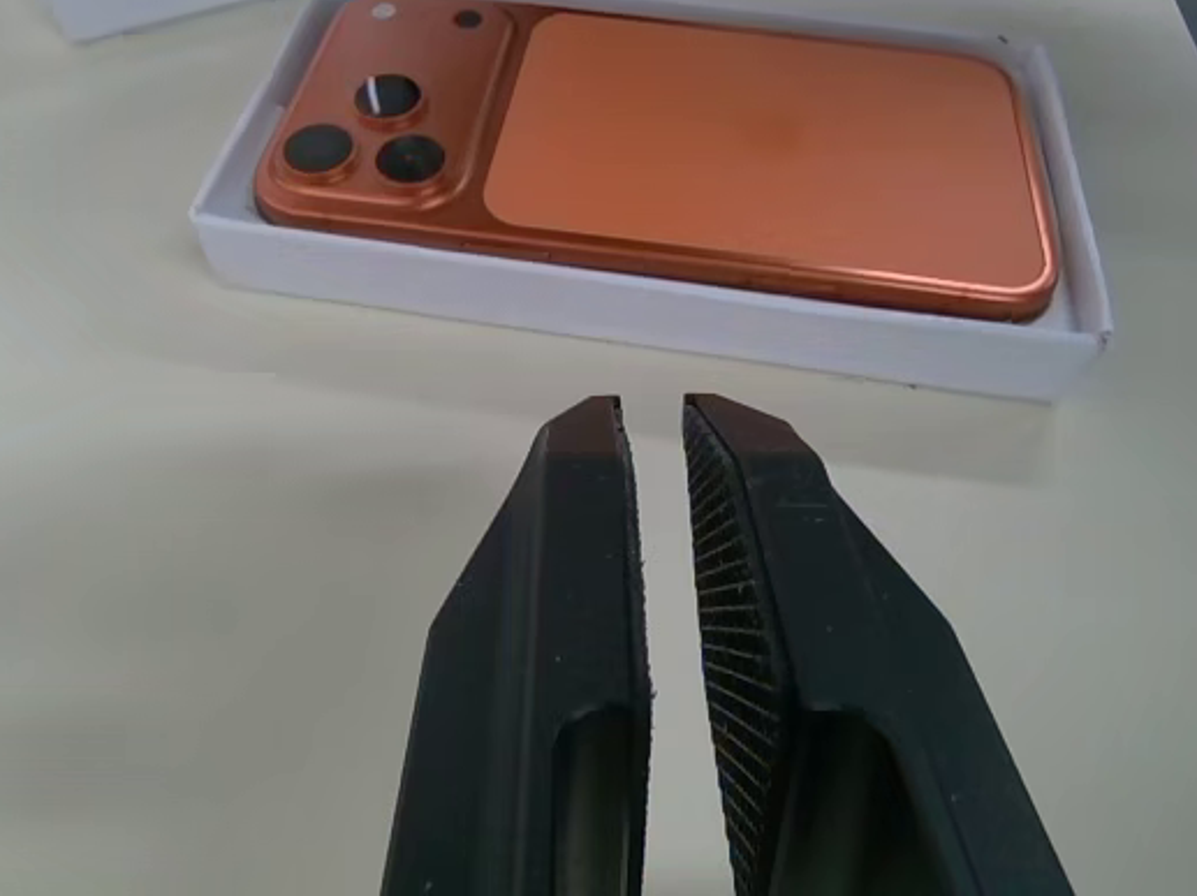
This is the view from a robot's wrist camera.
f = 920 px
<question>Is the left half of the image free of the white box at (x=987, y=357)? Format: JSON</question>
<answer>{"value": "yes"}</answer>
<question>Before grasping, the arm should get the white box at (x=987, y=357) into the image centre. Should the camera yaw left or right? Format: JSON</question>
<answer>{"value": "right"}</answer>
